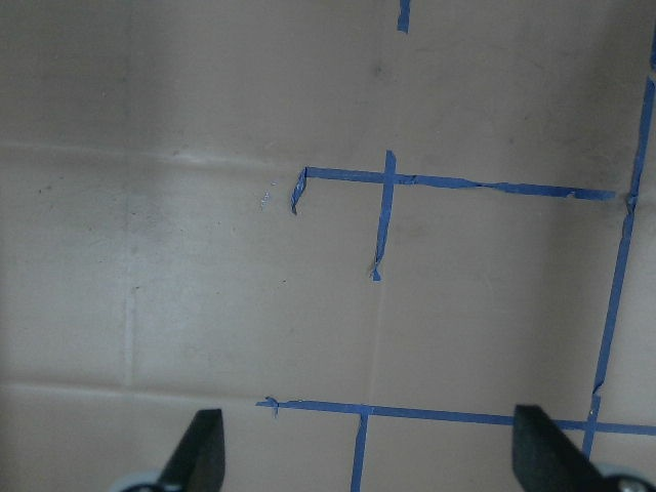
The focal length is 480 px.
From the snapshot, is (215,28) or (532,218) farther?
(532,218)

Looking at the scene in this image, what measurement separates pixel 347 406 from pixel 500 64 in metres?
0.372

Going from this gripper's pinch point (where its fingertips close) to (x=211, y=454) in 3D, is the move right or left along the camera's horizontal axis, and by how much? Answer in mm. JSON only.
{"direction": "left", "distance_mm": 44}

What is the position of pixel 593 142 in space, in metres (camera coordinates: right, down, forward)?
(0.254, -0.099, 0.458)

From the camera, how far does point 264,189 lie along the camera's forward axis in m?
0.466

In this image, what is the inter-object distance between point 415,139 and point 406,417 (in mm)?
287

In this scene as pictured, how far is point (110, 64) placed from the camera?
44.6 cm

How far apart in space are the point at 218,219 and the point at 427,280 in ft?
0.712

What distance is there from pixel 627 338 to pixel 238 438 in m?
0.419

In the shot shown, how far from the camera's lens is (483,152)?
460 millimetres

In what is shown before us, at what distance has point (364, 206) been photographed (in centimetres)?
46.8

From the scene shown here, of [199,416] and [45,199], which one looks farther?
[45,199]

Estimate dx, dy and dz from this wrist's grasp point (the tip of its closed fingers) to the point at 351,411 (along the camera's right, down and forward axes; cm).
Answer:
(1.0, 11.7, 34.3)

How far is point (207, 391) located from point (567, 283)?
0.385m

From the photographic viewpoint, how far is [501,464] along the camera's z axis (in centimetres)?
51.3

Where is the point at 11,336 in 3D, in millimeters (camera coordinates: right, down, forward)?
(-329, 94, 491)

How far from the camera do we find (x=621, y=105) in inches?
17.79

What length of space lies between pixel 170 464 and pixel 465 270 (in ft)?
1.329

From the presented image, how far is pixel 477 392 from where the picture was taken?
1.638ft

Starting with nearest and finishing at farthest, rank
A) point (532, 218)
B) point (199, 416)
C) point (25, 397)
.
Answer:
point (199, 416)
point (532, 218)
point (25, 397)

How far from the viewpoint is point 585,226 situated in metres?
0.471

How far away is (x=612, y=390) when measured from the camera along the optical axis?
0.498m

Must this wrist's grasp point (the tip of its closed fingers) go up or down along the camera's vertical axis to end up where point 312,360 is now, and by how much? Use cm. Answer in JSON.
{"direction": "down", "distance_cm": 6.1}

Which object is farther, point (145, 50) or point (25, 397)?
point (25, 397)

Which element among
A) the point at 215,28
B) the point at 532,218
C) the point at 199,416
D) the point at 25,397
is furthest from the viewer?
the point at 25,397

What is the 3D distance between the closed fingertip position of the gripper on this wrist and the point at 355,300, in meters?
0.324

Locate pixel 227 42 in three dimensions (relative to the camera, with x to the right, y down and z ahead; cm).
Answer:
(-9.6, -18.9, 44.3)
